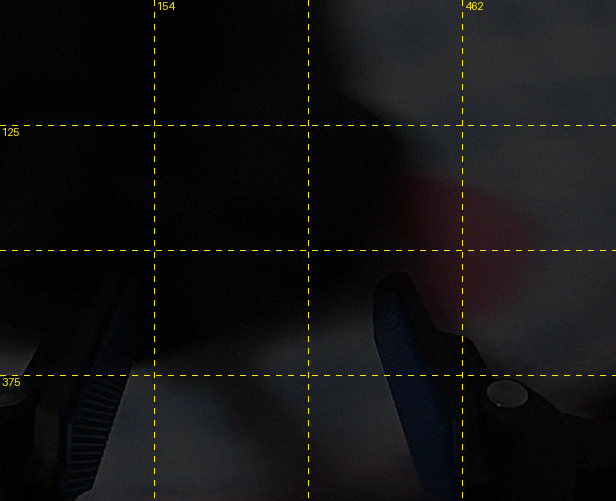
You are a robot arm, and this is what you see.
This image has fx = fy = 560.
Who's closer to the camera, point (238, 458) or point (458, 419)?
point (458, 419)
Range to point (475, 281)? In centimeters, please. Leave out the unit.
14.2
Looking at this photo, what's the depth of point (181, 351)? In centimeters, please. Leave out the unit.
15.2
